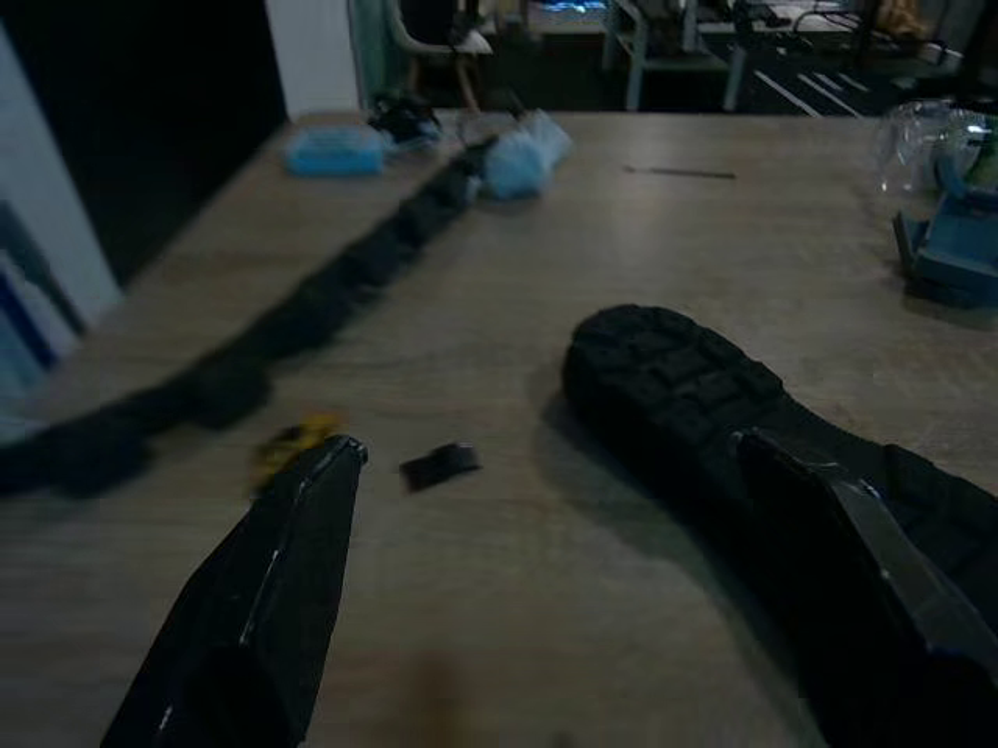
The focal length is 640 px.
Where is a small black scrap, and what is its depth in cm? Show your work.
Pixel: (438, 463)
Endpoints: (402, 479), (474, 452)
Size in the image = √((474 − 402)² + (479 − 452)²) = 77 px
Real size ≈ 3.5 cm
Depth = focal length × real size / size in the image = 640 × 3.5 / 77 = 29.1 cm
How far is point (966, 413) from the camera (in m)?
0.319
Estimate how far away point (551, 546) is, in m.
0.259
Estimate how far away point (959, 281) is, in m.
0.393
